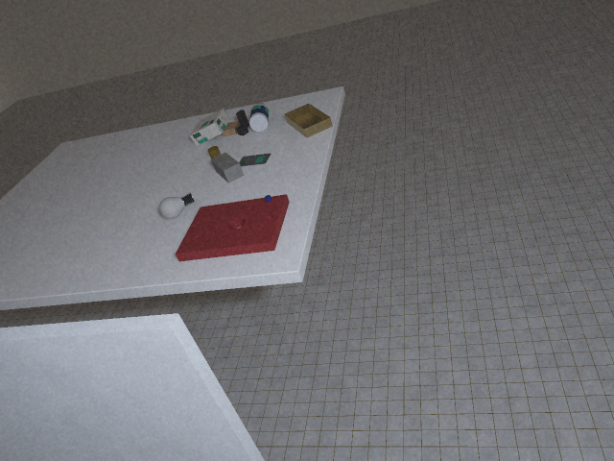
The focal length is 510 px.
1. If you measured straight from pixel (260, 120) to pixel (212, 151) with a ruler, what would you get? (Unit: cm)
17 centimeters
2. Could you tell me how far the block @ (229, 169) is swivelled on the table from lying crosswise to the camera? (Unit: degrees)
60 degrees
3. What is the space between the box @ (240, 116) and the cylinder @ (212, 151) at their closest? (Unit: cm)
14 centimeters
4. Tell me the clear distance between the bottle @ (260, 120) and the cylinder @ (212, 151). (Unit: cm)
12 centimeters
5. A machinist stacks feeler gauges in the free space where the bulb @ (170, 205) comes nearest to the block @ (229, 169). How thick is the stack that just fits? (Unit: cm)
10 centimeters
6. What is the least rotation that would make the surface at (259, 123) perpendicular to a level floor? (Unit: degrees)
0 degrees
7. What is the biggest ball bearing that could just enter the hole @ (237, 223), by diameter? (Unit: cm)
4 centimeters
